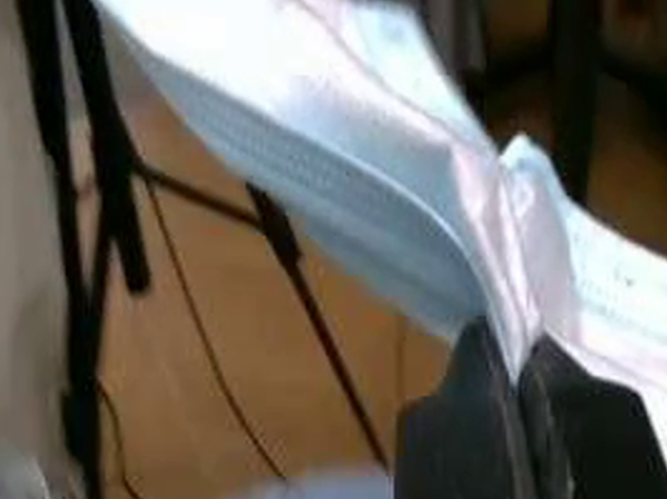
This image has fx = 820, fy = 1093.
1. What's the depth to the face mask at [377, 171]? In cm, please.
13.7 centimetres
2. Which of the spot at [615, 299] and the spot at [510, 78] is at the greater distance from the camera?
the spot at [510, 78]
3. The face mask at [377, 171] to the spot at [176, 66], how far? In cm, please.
3.8 centimetres
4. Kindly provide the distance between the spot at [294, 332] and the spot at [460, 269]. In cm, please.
157.9 centimetres
